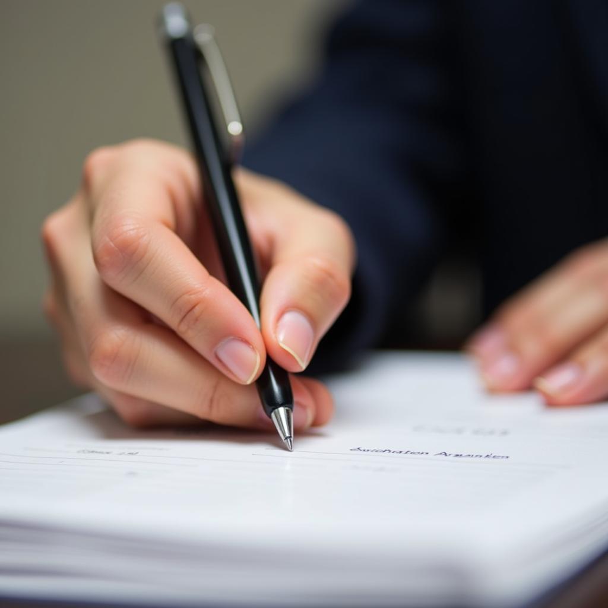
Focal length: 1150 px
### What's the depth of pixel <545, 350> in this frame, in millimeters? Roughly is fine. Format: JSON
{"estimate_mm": 342}

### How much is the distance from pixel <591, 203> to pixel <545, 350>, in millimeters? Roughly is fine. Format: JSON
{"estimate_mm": 146}

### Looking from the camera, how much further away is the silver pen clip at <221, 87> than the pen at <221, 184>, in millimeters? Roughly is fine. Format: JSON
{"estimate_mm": 53}

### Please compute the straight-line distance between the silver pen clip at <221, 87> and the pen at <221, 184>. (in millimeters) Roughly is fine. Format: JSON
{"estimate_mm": 64}

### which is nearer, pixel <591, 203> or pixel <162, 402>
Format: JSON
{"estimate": "pixel <162, 402>"}

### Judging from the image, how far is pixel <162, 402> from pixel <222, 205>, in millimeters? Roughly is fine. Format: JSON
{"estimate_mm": 53}

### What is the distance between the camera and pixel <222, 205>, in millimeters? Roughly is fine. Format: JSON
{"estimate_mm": 295}

